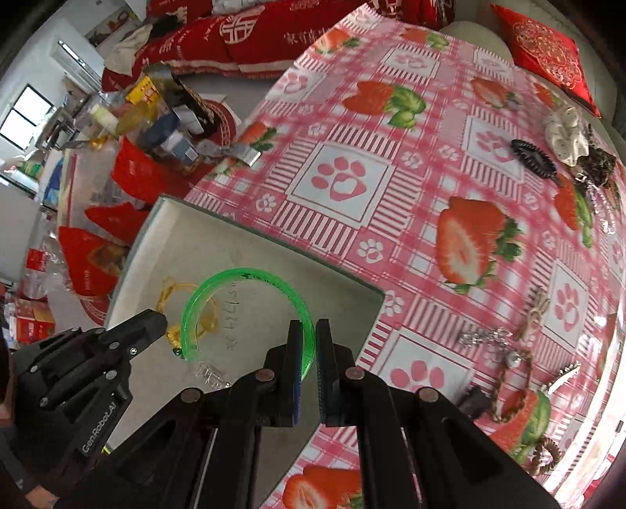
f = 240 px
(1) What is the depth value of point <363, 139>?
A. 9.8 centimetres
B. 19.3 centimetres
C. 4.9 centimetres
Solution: B
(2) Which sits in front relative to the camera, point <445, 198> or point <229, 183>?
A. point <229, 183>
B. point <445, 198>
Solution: B
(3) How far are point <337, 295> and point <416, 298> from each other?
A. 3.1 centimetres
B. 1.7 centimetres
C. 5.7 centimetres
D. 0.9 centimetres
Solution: C
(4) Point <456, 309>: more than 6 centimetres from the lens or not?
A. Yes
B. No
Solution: A
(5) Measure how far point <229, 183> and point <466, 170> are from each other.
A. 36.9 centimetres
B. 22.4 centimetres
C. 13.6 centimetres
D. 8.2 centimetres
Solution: B
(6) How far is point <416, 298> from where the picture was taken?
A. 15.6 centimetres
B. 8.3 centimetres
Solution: A
